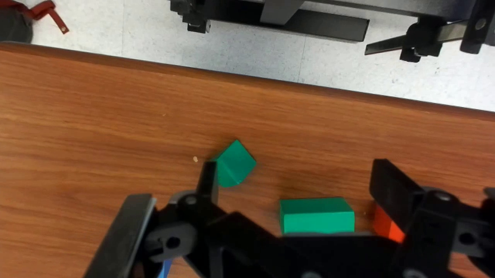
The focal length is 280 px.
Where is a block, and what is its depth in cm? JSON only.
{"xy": [322, 214], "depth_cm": 24.2}
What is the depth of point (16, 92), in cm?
24.2
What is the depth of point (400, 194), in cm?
13.2
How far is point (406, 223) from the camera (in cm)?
12.8
